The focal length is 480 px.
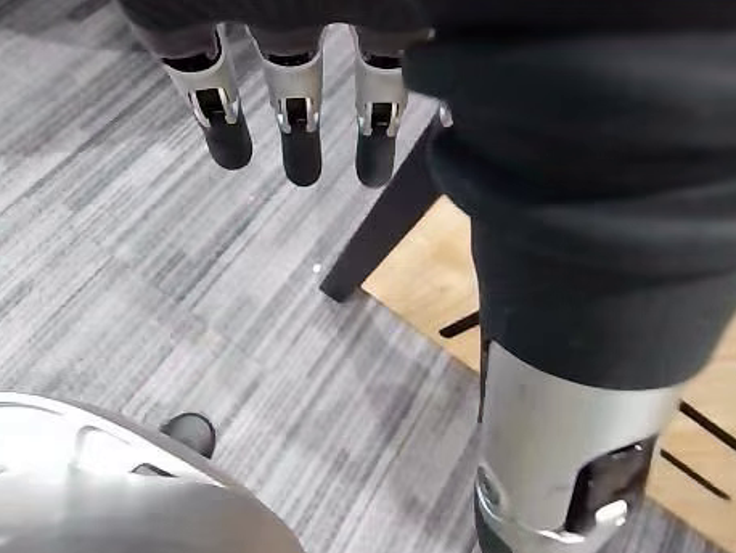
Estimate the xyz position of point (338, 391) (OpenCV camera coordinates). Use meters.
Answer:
(-0.038, 0.146, 0.609)

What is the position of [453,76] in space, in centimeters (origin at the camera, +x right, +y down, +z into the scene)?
(1.1, -2.5, 6.3)

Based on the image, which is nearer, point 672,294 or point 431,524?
point 672,294

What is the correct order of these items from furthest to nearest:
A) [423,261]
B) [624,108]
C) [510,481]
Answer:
[423,261] > [510,481] > [624,108]

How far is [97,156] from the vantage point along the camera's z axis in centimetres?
62.6

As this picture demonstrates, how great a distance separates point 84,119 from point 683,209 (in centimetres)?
73.5

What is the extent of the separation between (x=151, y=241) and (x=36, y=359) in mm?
185

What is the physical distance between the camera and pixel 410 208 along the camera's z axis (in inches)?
17.46

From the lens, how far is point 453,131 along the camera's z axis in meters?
0.073

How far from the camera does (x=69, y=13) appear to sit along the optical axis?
0.690 m

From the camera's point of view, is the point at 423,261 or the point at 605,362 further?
the point at 423,261

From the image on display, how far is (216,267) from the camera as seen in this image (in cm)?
61.9

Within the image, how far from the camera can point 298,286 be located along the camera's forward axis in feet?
2.100

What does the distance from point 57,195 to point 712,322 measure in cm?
68.7

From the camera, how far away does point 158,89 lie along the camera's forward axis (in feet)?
2.239

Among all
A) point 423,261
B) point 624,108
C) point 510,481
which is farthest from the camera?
point 423,261

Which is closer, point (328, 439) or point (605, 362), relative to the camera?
point (605, 362)

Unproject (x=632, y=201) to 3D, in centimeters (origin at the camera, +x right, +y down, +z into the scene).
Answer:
(3.6, -1.0, 6.8)

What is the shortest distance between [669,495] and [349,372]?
0.467 m

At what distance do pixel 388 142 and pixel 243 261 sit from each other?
1.554ft

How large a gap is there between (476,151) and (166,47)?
0.066 meters

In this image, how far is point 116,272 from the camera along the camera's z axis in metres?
0.583

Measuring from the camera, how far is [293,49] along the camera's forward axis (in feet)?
0.401
